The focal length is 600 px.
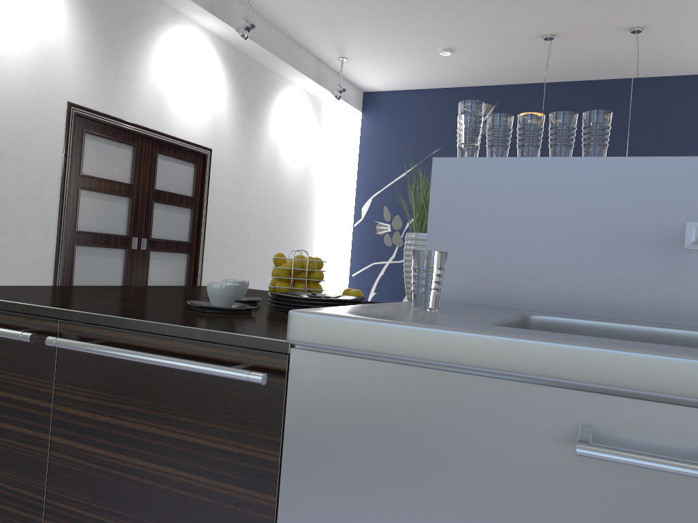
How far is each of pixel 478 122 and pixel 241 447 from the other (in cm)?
106

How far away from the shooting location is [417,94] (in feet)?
27.6

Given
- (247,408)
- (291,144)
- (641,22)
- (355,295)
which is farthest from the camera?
(291,144)

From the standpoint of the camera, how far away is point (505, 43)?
6.53m

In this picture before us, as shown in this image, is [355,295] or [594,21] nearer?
[355,295]

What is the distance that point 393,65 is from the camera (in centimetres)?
750

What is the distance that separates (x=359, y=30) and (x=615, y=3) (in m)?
2.52

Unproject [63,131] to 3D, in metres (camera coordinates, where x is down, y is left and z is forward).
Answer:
(-0.98, 2.16, 4.58)

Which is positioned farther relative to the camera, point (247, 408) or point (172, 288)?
point (172, 288)

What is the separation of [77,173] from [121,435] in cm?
410

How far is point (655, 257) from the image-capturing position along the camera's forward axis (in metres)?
1.42

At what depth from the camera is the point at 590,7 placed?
552cm

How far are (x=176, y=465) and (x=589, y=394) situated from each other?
724 millimetres

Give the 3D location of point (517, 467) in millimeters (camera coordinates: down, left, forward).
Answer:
(290, -236, 850)

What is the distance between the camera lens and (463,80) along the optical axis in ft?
25.8

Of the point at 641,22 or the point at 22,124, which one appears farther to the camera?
the point at 641,22

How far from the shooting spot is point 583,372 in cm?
80

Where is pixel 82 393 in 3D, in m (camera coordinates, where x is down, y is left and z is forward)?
(0.26, 0.53, 1.20)

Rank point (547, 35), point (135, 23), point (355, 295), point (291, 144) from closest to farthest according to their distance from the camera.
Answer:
point (355, 295), point (135, 23), point (547, 35), point (291, 144)

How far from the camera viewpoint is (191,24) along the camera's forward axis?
5786 mm

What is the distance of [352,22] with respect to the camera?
20.6 feet

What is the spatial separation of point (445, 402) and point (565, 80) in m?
7.58

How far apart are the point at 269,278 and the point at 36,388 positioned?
20.1 ft
